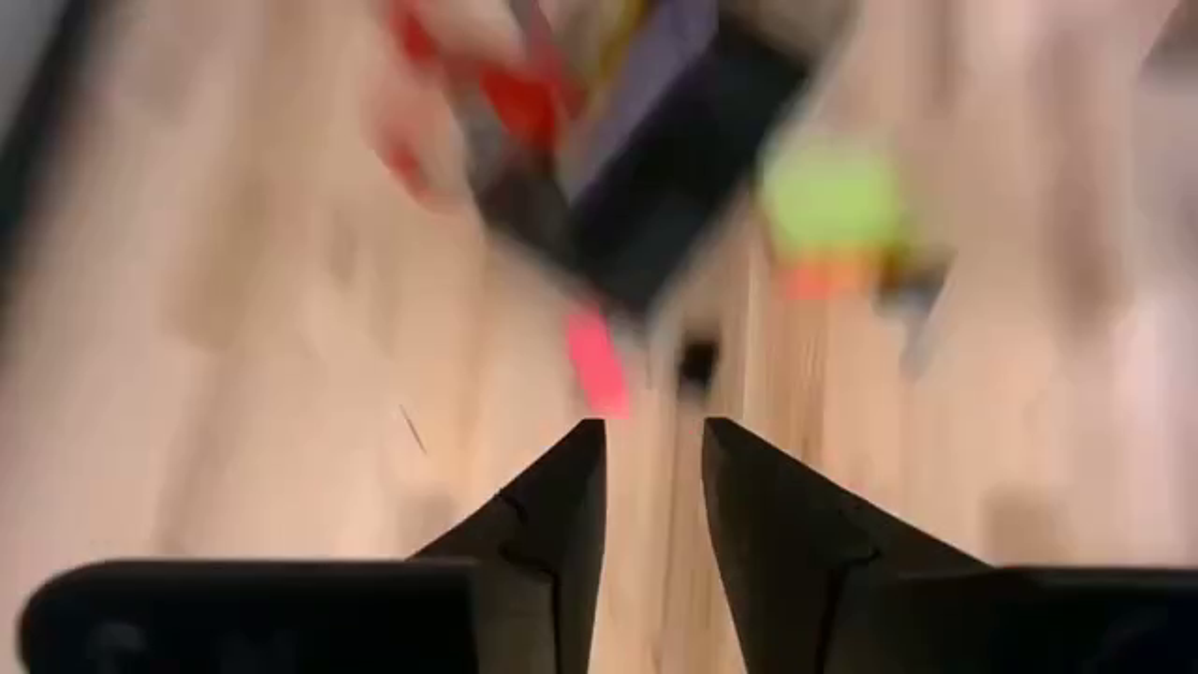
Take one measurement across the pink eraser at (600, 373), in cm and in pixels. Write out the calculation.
Physical size ≈ 5.6 cm
Endpoints: (579, 313), (614, 414)
Size in the image = √((614 − 579)² + (414 − 313)²) = 107 px
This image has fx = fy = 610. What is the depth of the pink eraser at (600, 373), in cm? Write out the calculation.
Depth = focal length × physical size ÷ size in the image = 610 × 5.6 ÷ 107 = 31.9 cm
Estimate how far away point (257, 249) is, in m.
0.305
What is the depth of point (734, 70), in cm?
36.6
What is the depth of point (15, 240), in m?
0.286
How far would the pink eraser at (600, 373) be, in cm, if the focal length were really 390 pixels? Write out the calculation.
Depth = focal length × physical size ÷ size in the image = 390 × 5.6 ÷ 107 = 20.4 cm
